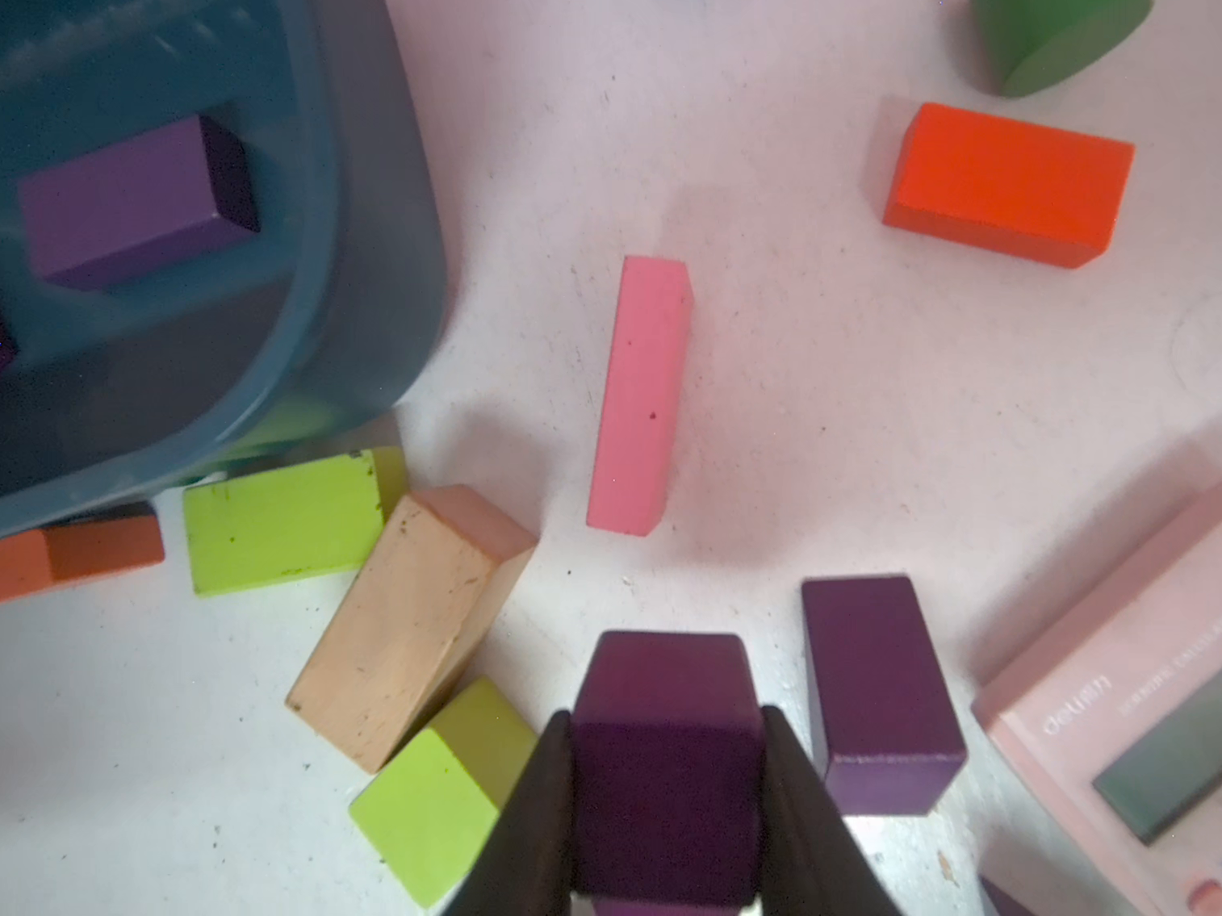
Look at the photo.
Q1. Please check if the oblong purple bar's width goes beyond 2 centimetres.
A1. Yes.

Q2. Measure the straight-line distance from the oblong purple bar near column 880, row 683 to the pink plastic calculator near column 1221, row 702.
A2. 7.6 centimetres.

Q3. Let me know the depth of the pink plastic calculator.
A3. 12.3 centimetres.

